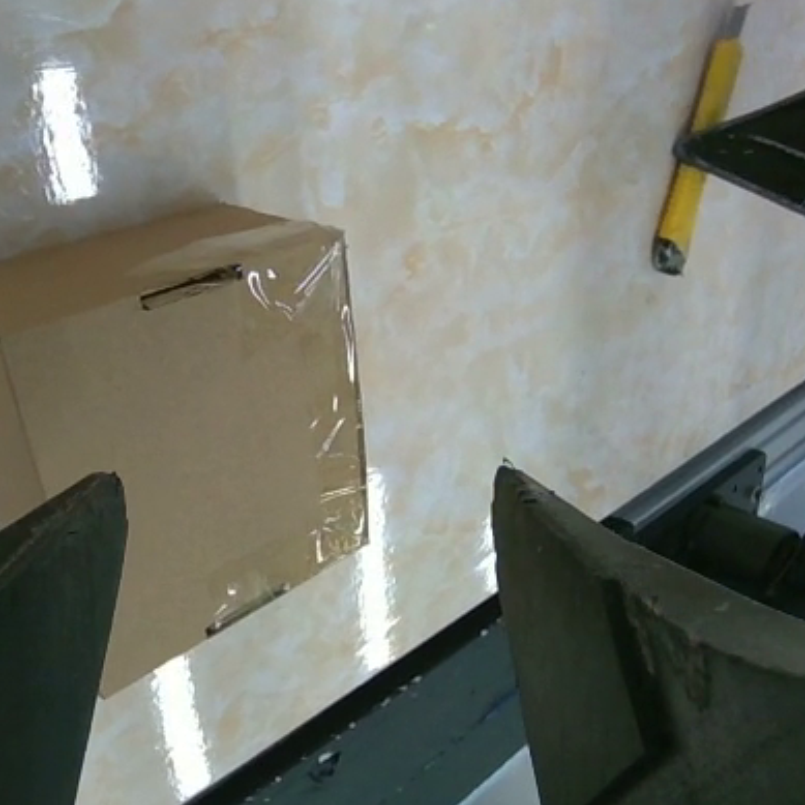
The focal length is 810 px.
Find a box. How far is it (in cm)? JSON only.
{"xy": [172, 354], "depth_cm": 20.7}
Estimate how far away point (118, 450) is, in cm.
20.4
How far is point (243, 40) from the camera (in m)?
0.262
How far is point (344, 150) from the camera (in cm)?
30.0
